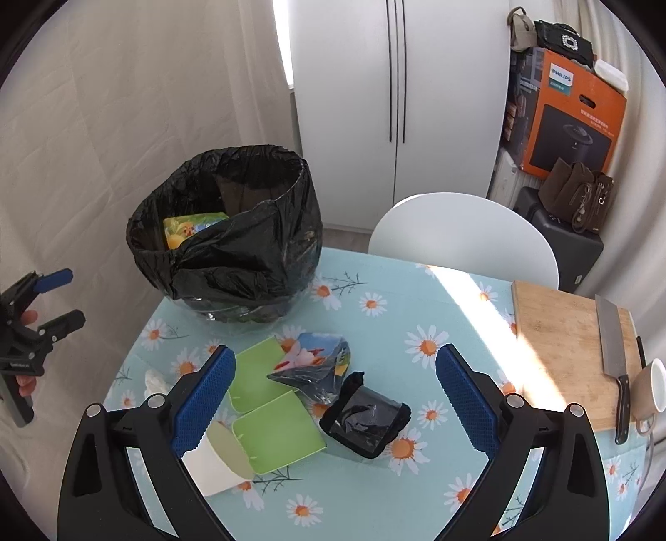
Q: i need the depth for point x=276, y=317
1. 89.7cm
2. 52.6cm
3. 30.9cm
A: 3
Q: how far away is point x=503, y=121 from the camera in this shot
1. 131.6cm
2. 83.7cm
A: 2
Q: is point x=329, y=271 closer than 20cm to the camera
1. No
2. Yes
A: 1
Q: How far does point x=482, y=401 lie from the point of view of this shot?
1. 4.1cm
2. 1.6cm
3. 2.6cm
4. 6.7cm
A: 4
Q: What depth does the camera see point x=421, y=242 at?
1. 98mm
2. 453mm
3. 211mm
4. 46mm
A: 2
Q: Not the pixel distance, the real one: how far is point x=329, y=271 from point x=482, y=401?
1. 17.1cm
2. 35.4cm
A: 2
